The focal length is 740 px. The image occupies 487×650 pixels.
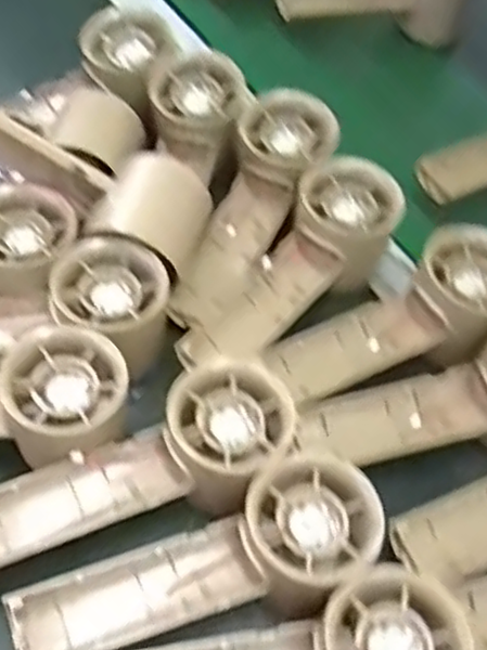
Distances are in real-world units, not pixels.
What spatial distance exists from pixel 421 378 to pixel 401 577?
11.9cm

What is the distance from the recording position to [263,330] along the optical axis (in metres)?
0.393

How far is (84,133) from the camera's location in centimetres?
43.5

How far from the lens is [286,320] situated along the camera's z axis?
0.399 m

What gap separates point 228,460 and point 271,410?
0.118ft

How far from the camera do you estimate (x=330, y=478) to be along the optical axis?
32.1 centimetres

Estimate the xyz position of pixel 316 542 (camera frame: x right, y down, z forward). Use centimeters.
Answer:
(3.1, 9.3, 31.2)

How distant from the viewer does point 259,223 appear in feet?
1.454

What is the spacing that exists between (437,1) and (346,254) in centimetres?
30.5

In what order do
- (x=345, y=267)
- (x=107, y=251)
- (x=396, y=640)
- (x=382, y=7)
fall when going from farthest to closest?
(x=382, y=7) → (x=345, y=267) → (x=107, y=251) → (x=396, y=640)

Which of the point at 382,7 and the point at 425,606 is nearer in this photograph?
the point at 425,606

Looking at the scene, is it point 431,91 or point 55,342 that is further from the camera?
point 431,91

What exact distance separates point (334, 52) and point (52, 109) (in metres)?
0.282

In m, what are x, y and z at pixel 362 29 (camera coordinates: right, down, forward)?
(0.098, -0.243, 0.634)

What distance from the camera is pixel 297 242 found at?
42.2 cm

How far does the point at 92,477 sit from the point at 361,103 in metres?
0.454

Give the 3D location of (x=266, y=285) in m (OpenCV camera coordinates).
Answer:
(0.012, -0.021, 0.409)

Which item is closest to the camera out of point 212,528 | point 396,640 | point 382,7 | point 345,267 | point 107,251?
point 396,640

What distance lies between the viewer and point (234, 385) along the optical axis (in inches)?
13.56

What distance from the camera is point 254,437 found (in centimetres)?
33.7

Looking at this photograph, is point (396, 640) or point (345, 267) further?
point (345, 267)

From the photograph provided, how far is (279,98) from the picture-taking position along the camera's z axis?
0.451 m

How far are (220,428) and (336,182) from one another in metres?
0.171
